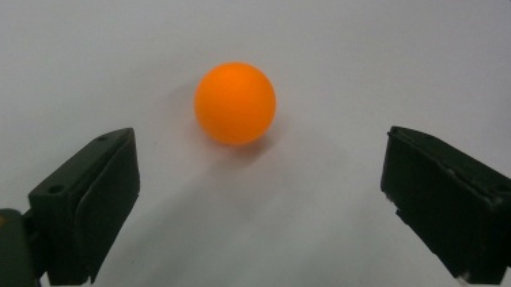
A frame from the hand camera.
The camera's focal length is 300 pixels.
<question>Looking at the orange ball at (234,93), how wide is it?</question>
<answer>37 mm</answer>
